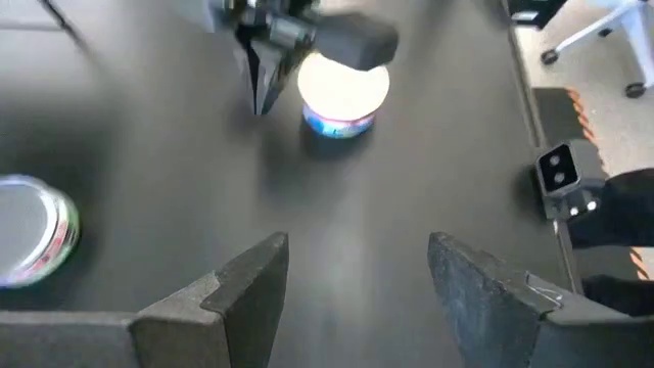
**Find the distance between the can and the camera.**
26.0 cm.

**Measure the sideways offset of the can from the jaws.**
Left: 24.9 cm.

